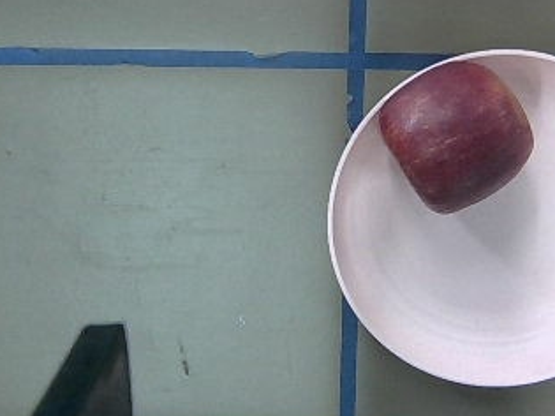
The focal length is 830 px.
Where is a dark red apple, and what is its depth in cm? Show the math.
Position in the image: (455, 131)
Edge pixels: (423, 74), (494, 192)
Size in pixels = sqrt((494 - 423)^2 + (192 - 74)^2) = 138 px
Actual size: about 7.0 cm
Distance from the camera = focal length * actual size / size in pixels = 830 * 7.0 / 138 = 42.1 cm
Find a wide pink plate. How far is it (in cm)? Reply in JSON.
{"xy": [510, 289], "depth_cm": 49.7}
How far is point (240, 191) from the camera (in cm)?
49.6
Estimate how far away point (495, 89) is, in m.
0.414
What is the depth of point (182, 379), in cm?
51.7
